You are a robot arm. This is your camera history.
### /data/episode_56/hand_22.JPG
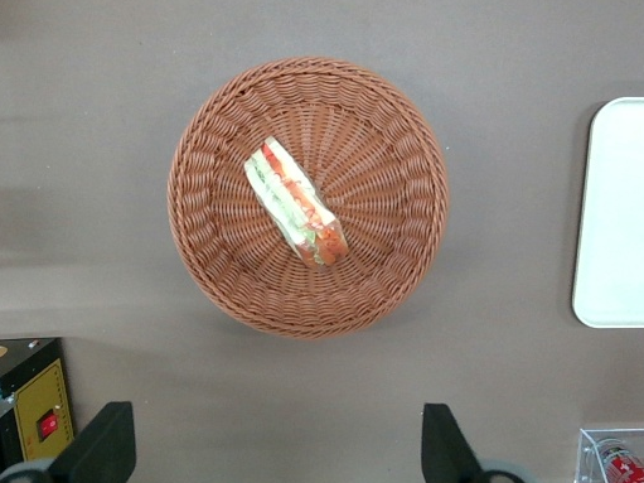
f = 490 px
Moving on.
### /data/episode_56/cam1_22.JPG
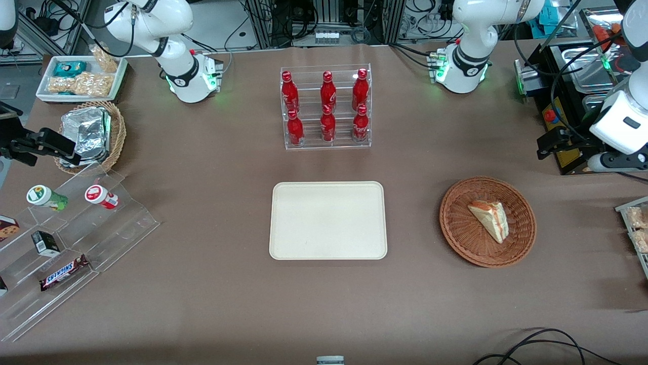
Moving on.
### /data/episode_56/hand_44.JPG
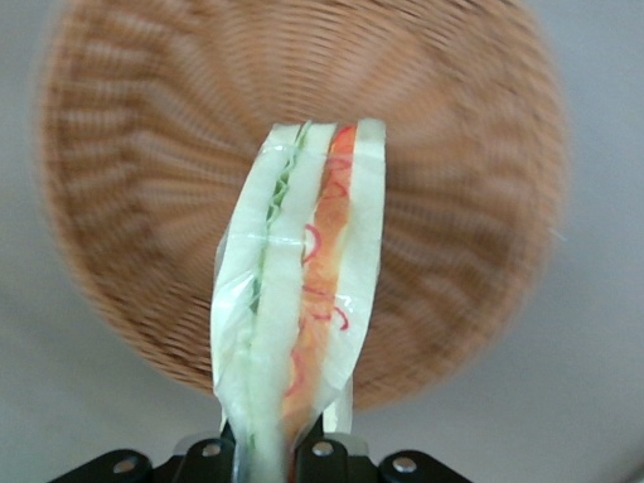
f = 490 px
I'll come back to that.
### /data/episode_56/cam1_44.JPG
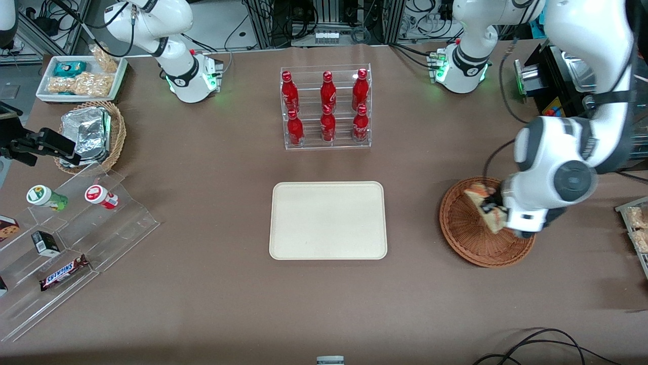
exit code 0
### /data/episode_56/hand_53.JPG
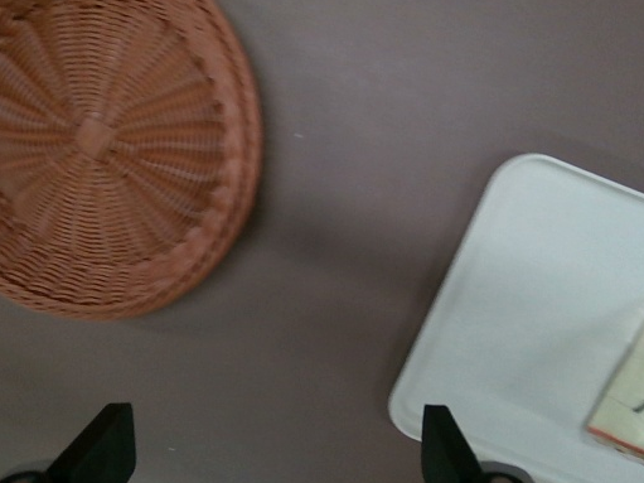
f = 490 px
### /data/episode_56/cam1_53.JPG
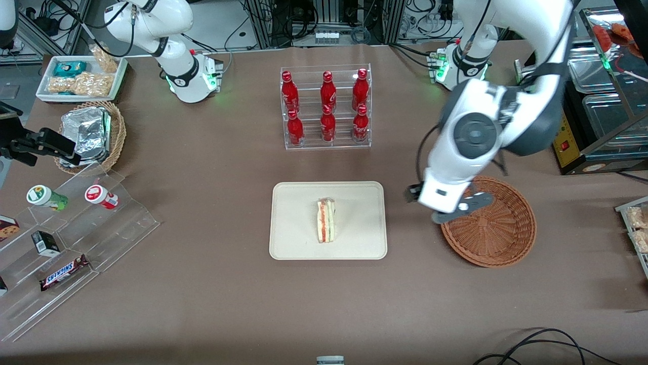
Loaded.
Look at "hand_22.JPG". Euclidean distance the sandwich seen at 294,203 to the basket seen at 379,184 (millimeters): 134
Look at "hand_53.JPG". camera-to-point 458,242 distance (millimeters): 405
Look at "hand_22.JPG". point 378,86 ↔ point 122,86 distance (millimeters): 284
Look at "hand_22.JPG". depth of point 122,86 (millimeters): 546
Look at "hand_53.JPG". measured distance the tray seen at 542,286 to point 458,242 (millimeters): 78
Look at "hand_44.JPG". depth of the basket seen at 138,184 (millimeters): 326
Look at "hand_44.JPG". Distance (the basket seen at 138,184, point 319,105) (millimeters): 132
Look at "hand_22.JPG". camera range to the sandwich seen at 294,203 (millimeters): 459
